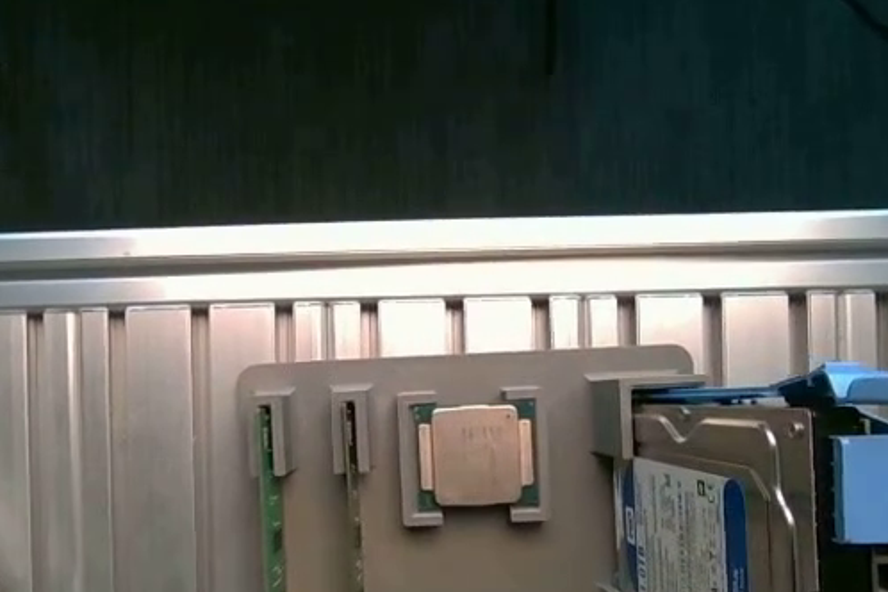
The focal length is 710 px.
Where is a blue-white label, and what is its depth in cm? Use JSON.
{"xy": [682, 514], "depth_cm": 24.3}
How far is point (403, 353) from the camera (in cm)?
32.8
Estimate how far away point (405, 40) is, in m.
1.207
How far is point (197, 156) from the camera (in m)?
1.202
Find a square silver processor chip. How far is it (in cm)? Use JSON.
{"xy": [476, 446], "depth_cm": 30.5}
